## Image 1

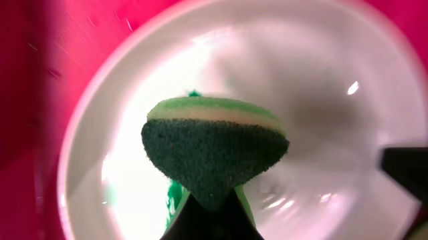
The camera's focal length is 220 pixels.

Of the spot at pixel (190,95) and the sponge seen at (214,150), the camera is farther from the spot at pixel (190,95).
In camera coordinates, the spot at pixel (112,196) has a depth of 11.4 centimeters.
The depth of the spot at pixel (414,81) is 13.0 centimeters.
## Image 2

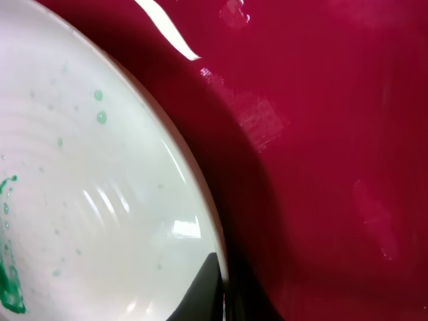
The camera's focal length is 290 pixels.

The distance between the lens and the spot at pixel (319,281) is 9.2 centimeters.
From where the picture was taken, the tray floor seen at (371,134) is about 7.4 centimeters away.
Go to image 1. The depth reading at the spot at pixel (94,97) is 10.1 centimeters.
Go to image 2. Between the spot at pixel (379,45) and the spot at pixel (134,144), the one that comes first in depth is the spot at pixel (379,45).
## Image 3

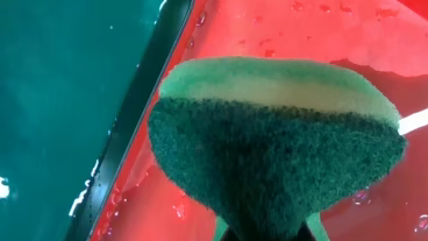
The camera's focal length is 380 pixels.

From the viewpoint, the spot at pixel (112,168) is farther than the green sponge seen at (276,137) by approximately 14.0 centimeters.
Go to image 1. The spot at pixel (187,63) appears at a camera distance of 10.4 centimeters.
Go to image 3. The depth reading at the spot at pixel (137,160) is 21.6 centimeters.
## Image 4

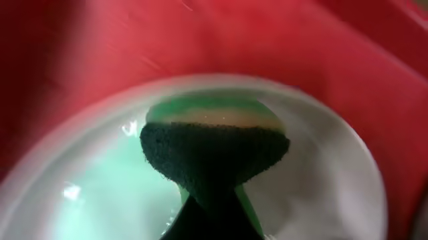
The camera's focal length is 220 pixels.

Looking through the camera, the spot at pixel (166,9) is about 9.2 centimeters away.
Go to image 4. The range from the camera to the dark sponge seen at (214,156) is 7.5 centimeters.
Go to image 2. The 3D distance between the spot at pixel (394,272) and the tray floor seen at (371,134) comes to 4.3 centimeters.
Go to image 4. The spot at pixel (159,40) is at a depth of 9.4 centimeters.
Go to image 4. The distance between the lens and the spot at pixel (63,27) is 8.6 centimeters.
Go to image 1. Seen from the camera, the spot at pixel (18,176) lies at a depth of 10.3 centimeters.
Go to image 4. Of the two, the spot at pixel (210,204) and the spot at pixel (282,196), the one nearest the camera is the spot at pixel (210,204).
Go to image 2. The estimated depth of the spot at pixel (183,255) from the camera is 10.5 centimeters.
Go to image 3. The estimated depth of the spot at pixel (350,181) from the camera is 7.5 centimeters.
